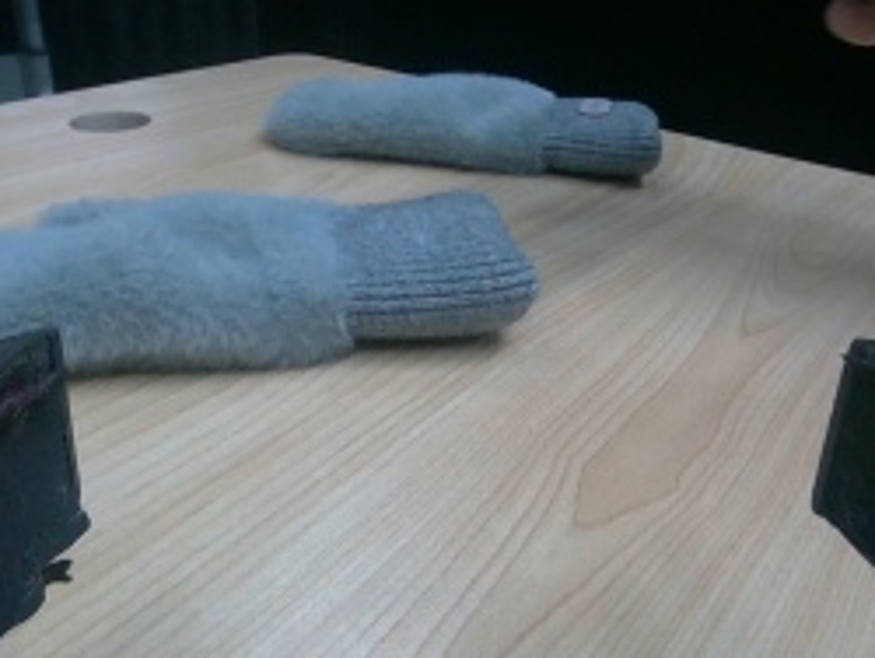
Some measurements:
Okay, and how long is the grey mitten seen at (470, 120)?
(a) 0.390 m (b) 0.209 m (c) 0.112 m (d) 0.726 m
b

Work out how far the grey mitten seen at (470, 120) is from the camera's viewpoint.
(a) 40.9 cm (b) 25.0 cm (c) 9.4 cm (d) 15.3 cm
a

